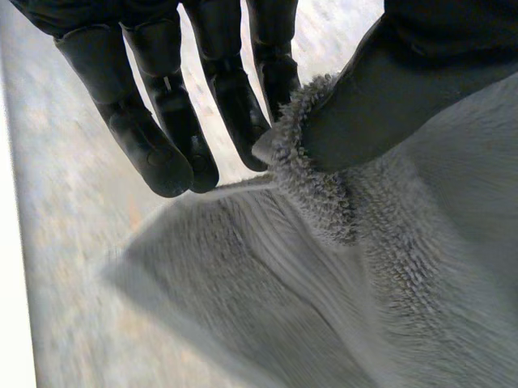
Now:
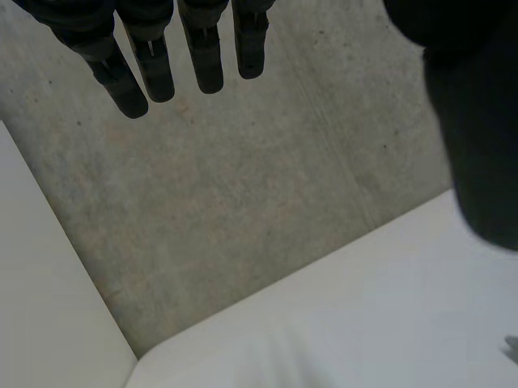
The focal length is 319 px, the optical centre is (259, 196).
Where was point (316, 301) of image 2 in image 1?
out of view
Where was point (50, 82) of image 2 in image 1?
[84, 256]
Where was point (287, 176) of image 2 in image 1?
out of view
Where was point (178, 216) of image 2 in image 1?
out of view
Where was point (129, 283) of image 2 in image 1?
out of view
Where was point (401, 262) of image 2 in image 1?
out of view
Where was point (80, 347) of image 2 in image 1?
out of view
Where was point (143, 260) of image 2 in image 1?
out of view
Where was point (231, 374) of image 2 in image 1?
out of view
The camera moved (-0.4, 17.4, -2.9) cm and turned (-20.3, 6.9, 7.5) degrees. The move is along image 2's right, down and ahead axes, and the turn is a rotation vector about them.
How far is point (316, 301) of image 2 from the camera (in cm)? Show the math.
Same point in image 1: out of view, so can't triangulate
Estimated depth ≈ 51.1 cm
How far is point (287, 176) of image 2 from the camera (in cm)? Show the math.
Same point in image 1: out of view, so can't triangulate
Estimated depth ≈ 66.4 cm
